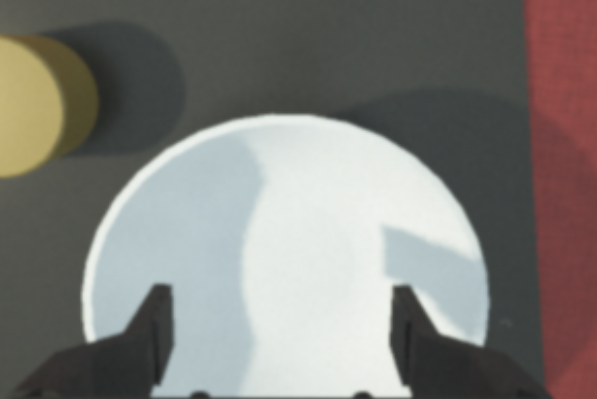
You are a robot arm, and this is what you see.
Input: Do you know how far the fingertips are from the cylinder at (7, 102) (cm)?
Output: approx 12.7 centimeters
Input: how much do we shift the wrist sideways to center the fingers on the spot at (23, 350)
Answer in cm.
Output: Around 12.6 centimeters to the left.
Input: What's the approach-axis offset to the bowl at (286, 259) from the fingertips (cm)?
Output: 6.4 centimeters forward.
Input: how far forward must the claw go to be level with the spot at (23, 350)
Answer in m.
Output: That'd be 0.067 meters.
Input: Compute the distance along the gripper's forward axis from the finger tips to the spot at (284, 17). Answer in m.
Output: 0.072 meters.
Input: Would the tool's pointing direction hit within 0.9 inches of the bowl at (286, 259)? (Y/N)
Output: Y.
